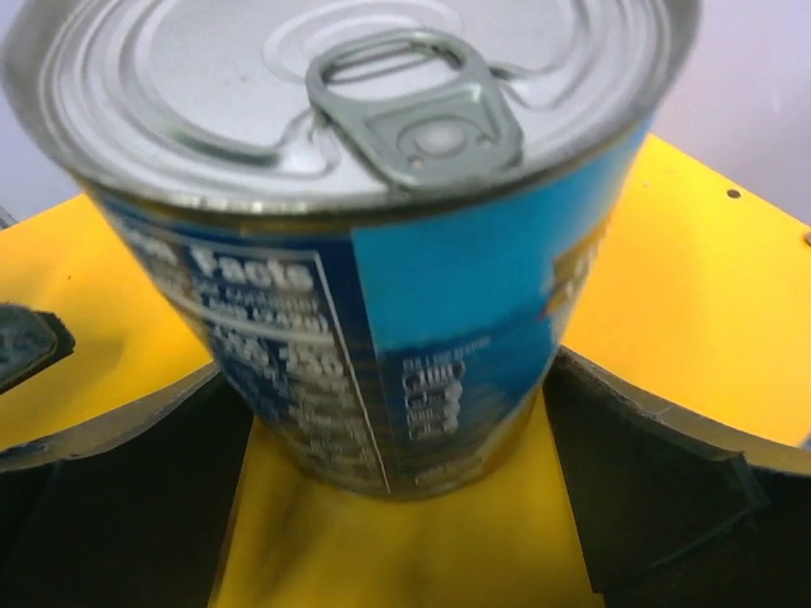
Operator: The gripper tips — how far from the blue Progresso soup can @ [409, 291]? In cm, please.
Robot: 9.5cm
